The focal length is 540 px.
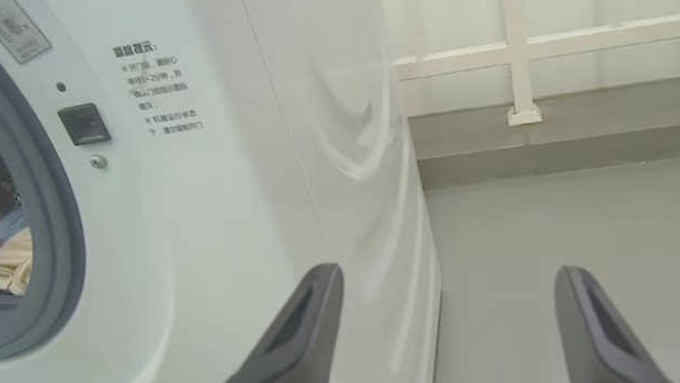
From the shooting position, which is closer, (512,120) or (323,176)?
(323,176)

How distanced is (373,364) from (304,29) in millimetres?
266

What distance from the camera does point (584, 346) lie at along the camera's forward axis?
84 mm

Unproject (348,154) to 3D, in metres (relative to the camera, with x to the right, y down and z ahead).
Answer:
(0.006, -0.031, 0.456)

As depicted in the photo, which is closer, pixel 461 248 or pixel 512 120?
pixel 461 248

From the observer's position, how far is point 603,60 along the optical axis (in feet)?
3.968

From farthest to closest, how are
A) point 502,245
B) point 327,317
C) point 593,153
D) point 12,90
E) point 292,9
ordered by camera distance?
1. point 593,153
2. point 502,245
3. point 292,9
4. point 12,90
5. point 327,317

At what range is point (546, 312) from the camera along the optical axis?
0.746 m

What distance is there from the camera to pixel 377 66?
613mm

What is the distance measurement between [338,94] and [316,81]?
5.2cm

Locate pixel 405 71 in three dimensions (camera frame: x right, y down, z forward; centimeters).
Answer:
(14.4, -26.6, 122.1)

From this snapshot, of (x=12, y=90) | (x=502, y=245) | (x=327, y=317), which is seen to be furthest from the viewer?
(x=502, y=245)

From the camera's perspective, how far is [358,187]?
476mm

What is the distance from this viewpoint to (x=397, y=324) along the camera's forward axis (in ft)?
1.781

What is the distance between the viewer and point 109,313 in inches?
16.07

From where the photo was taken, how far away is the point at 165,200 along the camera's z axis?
1.063ft

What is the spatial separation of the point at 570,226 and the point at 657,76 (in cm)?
55.2

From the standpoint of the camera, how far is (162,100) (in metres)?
0.294

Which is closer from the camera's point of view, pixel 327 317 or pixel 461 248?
pixel 327 317

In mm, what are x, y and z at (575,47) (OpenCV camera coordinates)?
(503, -314, 1125)

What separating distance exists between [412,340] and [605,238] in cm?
46.6

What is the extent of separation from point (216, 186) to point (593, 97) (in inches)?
45.09
